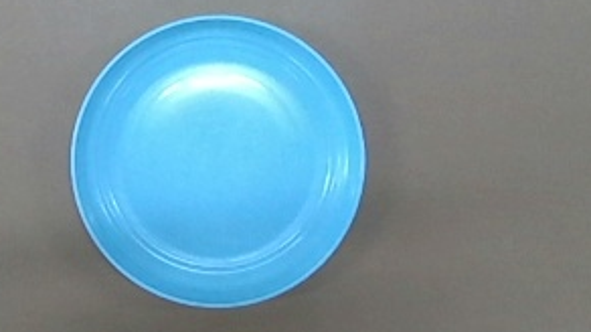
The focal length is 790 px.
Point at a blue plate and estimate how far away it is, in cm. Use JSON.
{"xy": [217, 146], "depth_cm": 54.2}
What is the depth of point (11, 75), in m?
0.549
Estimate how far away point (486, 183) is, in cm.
55.4
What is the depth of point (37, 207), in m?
0.551
